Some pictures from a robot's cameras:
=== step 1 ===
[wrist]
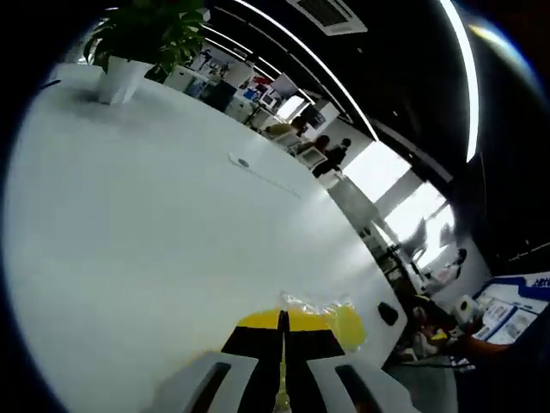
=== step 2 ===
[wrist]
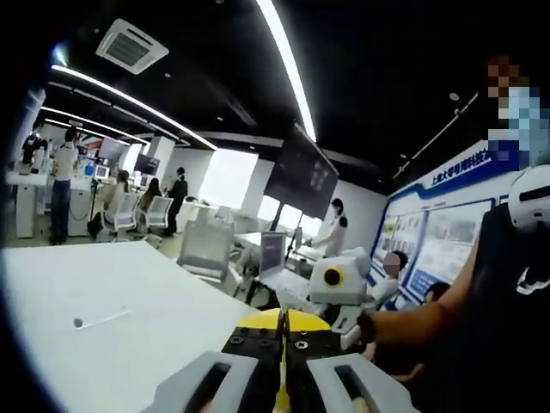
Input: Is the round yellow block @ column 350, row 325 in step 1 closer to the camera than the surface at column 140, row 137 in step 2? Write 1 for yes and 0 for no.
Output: 1
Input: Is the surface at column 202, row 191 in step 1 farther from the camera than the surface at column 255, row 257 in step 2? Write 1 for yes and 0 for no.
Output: 0
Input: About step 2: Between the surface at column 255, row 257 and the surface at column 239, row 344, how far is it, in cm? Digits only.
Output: 222.2
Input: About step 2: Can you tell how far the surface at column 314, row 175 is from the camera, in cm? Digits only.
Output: 94.4
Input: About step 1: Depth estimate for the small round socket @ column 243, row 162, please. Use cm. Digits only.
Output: 50.3
